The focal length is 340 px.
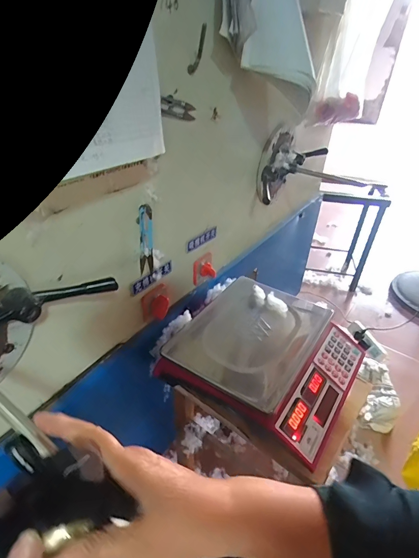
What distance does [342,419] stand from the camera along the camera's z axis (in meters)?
0.64

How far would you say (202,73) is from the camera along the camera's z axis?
51.7 centimetres

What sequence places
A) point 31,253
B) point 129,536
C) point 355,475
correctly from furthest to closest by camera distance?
point 31,253 > point 355,475 > point 129,536

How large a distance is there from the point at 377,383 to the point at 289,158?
79.7 cm

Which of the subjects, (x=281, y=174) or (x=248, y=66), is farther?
(x=281, y=174)

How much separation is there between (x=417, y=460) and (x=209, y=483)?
892mm

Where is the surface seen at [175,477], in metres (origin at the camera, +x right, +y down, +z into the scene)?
(-0.024, 0.144, 0.249)

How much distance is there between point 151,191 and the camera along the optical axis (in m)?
0.53

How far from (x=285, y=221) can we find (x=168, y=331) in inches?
23.84

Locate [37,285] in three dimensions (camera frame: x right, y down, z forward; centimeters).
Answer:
(-21.3, 0.8, 42.7)

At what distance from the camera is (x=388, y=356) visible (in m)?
1.31

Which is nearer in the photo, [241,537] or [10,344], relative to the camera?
[241,537]

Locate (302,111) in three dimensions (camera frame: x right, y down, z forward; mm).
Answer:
(161, -292, 598)

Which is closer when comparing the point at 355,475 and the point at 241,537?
the point at 241,537

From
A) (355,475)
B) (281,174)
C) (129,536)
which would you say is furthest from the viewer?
(281,174)

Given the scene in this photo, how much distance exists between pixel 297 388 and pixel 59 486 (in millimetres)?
452

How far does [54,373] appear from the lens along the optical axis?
0.50 meters

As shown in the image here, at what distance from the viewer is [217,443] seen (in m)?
0.75

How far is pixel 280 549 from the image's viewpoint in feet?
0.79

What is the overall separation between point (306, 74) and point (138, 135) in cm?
30.0

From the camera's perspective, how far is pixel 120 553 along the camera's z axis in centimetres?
21.9

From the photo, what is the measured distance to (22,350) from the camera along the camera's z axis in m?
0.43

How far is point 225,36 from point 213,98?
9.8 centimetres
